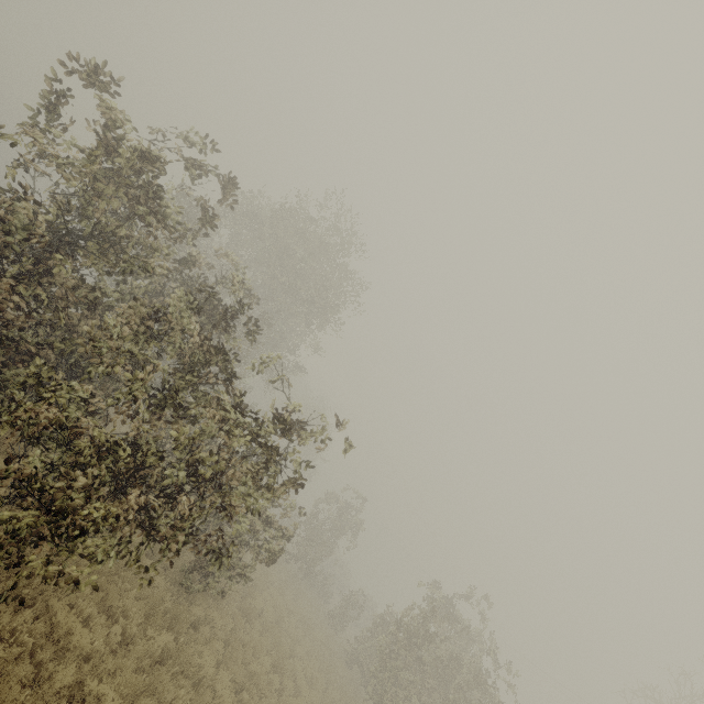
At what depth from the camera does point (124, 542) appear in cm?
568

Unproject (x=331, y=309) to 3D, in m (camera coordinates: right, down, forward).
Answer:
(-1.17, -2.44, 20.27)

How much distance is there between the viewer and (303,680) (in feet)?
40.4

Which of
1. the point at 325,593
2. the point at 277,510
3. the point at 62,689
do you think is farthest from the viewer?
the point at 277,510

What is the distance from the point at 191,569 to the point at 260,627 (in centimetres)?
512

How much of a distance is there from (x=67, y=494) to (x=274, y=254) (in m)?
17.0

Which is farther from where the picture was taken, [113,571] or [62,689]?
[113,571]

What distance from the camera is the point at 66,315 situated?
679 centimetres

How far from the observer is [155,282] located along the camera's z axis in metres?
9.35

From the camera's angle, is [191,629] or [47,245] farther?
[191,629]

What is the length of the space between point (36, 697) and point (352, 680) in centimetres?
1922

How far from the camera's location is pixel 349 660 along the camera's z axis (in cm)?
2011

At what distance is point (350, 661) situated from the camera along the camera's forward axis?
65.8 ft

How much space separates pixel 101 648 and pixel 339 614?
70.9 feet

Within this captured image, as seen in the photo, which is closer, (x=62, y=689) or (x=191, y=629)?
(x=62, y=689)

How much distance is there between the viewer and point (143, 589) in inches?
332

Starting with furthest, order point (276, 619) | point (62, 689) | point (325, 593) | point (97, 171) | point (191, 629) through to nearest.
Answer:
1. point (325, 593)
2. point (276, 619)
3. point (191, 629)
4. point (97, 171)
5. point (62, 689)

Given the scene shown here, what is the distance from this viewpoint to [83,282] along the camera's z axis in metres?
7.40

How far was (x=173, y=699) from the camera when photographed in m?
7.02

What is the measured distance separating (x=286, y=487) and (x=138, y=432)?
2.94 meters

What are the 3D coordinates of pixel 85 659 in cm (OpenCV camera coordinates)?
(-465, 536, 614)

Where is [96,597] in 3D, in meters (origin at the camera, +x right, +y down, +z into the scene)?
(-5.07, 4.88, 6.98)
